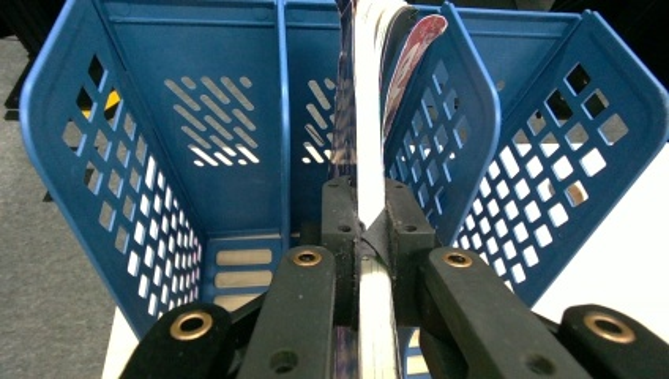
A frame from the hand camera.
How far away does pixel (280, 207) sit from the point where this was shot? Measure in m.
About 0.338 m
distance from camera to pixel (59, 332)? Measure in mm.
About 864 mm
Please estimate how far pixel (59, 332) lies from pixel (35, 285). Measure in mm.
About 158 mm
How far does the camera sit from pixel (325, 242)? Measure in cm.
About 8.1 cm
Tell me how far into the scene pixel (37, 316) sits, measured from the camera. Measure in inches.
About 34.5 in
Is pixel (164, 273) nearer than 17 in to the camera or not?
Yes
